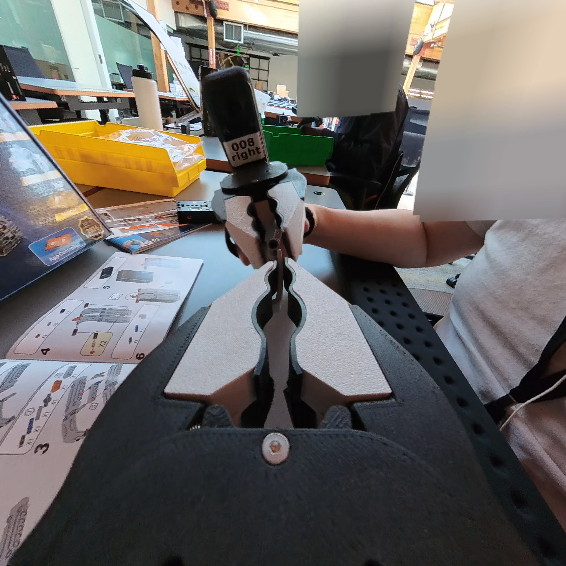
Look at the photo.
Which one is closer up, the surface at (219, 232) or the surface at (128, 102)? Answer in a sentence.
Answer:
Between the surface at (219, 232) and the surface at (128, 102), the one closer to the camera is the surface at (219, 232).
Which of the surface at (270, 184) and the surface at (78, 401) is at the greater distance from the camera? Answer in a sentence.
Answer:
Of the surface at (270, 184) and the surface at (78, 401), the one sitting further away is the surface at (270, 184).
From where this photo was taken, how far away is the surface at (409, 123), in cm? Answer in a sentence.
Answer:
Seen from the camera, the surface at (409, 123) lies at a depth of 124 cm.
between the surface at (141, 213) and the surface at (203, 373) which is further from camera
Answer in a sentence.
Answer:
Out of the surface at (141, 213) and the surface at (203, 373), the one further from the camera is the surface at (141, 213).
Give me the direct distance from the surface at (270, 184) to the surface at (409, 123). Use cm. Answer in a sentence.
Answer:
The 3D distance between the surface at (270, 184) and the surface at (409, 123) comes to 142 cm.
